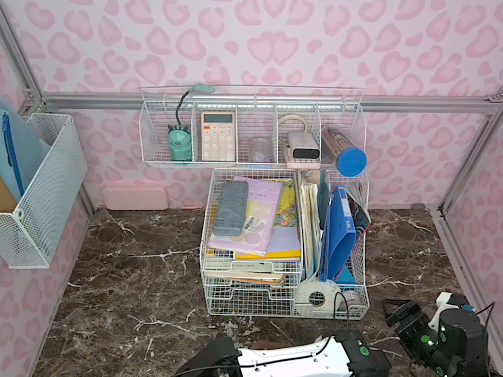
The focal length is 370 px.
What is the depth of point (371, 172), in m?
1.170
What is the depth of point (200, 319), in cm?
98.0
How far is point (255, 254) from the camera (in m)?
0.841
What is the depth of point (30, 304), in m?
0.958
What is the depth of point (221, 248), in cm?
86.5
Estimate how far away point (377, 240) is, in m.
1.151
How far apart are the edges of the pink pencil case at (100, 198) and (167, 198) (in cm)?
21.6
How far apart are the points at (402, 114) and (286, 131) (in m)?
0.321
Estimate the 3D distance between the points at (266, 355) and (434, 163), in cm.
90.7
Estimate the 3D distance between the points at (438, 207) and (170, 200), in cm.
90.2
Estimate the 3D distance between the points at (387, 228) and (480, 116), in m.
0.394
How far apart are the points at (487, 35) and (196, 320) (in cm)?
98.3
